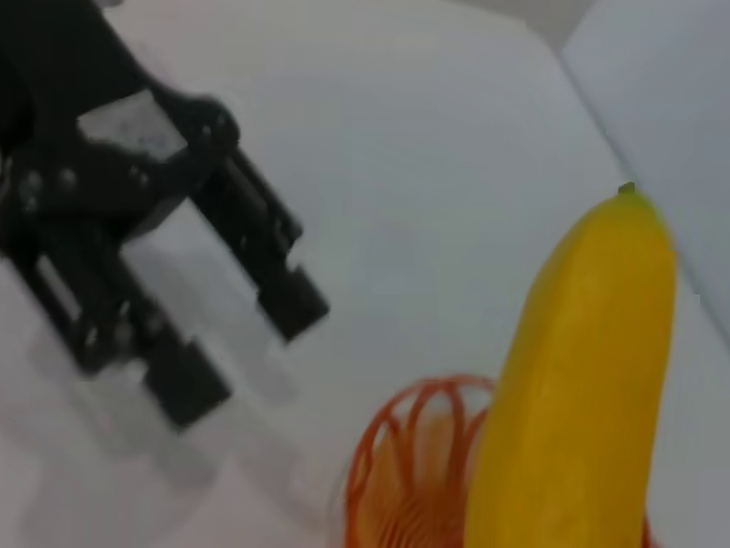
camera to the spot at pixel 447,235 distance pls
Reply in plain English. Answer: About 43.6 centimetres from the camera.
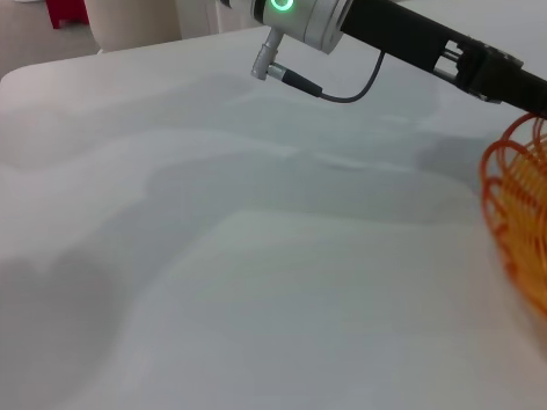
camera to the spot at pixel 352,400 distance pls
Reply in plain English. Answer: About 30.8 centimetres from the camera.
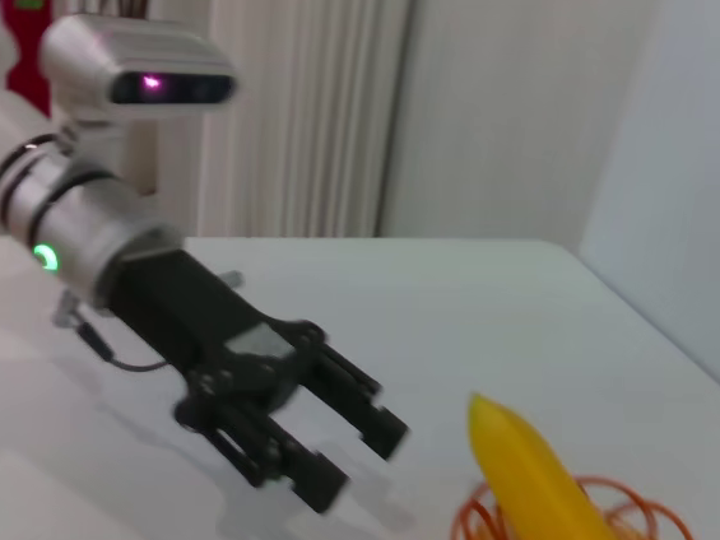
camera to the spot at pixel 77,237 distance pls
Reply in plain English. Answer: About 36.5 centimetres from the camera.
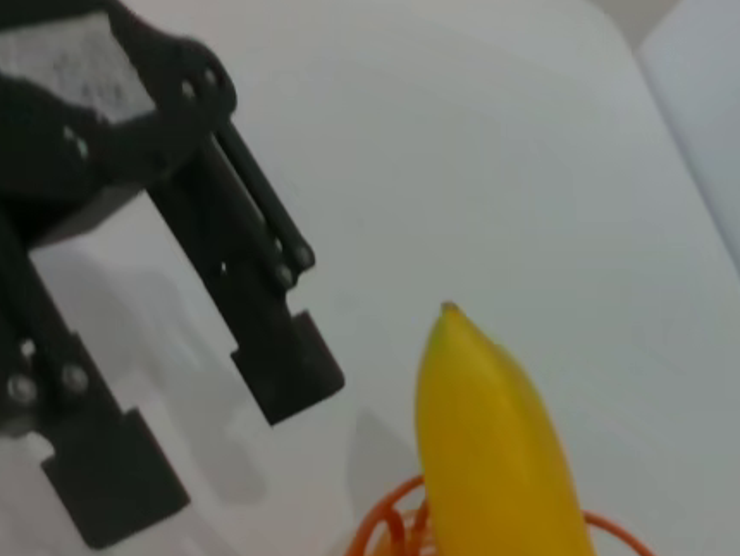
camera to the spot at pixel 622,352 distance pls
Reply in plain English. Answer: About 41.7 centimetres from the camera.
